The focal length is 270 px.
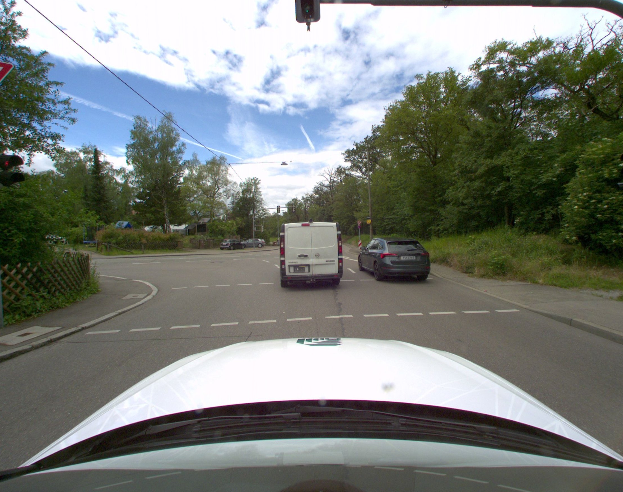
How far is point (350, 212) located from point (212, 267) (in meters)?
43.7

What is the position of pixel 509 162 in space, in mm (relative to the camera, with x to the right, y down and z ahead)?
(10088, -4205, 13546)

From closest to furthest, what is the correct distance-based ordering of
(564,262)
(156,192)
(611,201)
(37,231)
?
(37,231)
(611,201)
(564,262)
(156,192)

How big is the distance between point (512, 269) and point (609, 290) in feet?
7.26

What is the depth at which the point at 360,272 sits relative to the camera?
1129cm

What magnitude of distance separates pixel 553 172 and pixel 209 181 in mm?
55932

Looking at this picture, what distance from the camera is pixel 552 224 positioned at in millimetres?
10969

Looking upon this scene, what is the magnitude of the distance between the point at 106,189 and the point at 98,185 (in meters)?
1.15

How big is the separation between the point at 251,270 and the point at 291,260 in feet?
17.8

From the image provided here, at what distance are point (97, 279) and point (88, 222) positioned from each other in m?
2.34

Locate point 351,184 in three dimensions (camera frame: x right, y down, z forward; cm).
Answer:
(809, -1228, 5423)

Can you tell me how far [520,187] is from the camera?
37.0ft

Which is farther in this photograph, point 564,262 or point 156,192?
point 156,192

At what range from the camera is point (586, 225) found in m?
8.88

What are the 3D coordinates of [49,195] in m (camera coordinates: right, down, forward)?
(-6.16, -1.18, 6.42)

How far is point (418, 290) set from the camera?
7385mm

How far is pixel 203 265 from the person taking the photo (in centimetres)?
1538

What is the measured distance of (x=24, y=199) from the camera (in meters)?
5.35

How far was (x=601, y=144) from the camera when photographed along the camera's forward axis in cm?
812

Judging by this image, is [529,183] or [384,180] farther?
[384,180]

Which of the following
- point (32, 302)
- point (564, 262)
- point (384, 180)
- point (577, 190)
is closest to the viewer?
point (32, 302)

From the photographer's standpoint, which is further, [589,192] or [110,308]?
[589,192]

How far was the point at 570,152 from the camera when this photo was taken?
932cm
